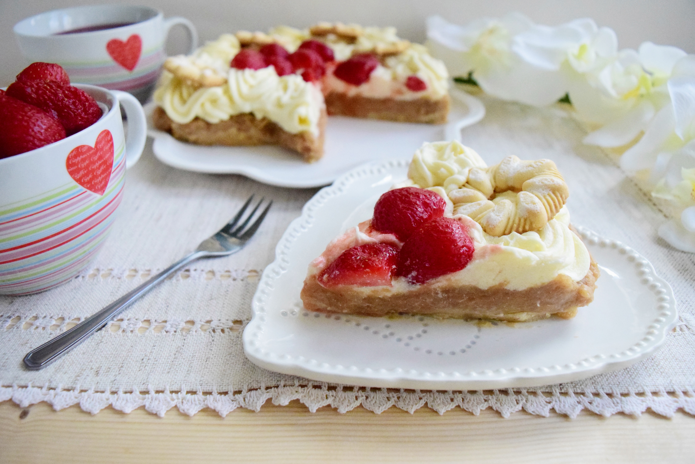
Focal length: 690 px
**Question:** gripper aperture needed for the slice of strawberry tart at 459,246? Roughly is fine. Don't use digits.
**Answer:** Eight centimetres.

**Question:** Along its longest axis, how long is the white mug with heart at 103,44? Roughly is fine. Don't use digits.
**Answer:** Eleven centimetres.

**Question:** Which is nearest the camera out of the silver fork at 101,318 and the white mug with heart at 103,44?
**Answer:** The silver fork.

**Question:** Guess the length of the slice of strawberry tart at 459,246. Roughly is fine. Don't use digits.
**Answer:** Twelve centimetres.

**Question:** What's the overall length of the white serving plate at 448,341? Roughly is fine. Don't use digits.
**Answer:** Eighteen centimetres.

